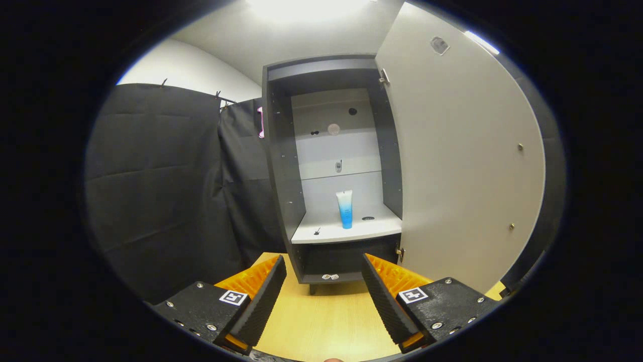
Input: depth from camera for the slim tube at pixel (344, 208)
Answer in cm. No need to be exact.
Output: The camera is 47 cm from the slim tube at pixel (344, 208).
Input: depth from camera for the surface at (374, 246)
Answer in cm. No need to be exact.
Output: The camera is 62 cm from the surface at (374, 246).
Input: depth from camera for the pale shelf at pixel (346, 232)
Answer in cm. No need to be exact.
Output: The camera is 44 cm from the pale shelf at pixel (346, 232).
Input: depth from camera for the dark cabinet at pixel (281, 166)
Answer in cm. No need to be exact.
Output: The camera is 45 cm from the dark cabinet at pixel (281, 166).
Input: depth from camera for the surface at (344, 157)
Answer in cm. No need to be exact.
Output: The camera is 64 cm from the surface at (344, 157).
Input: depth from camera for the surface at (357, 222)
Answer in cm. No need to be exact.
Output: The camera is 50 cm from the surface at (357, 222).
